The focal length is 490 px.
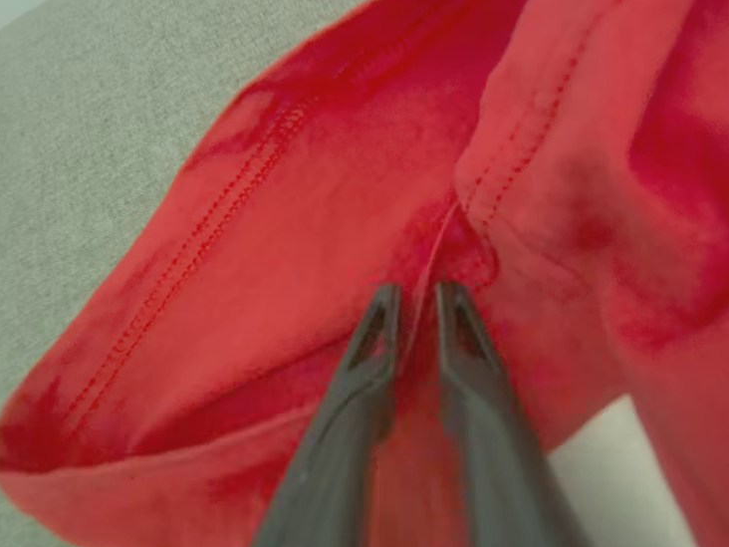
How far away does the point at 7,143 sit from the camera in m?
0.183

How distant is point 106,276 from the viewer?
142 mm

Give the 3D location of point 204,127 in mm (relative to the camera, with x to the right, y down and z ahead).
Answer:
(-48, -44, 151)

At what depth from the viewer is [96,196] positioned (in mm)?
157

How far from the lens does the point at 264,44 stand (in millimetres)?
157

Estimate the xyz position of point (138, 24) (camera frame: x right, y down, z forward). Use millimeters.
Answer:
(-82, -92, 184)

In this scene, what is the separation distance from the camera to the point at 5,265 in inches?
6.31

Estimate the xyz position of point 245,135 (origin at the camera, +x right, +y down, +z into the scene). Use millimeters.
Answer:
(-33, -39, 141)

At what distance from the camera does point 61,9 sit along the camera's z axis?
0.210 metres

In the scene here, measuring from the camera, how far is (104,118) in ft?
0.557

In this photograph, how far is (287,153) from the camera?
13.5cm

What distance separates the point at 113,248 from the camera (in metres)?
0.146
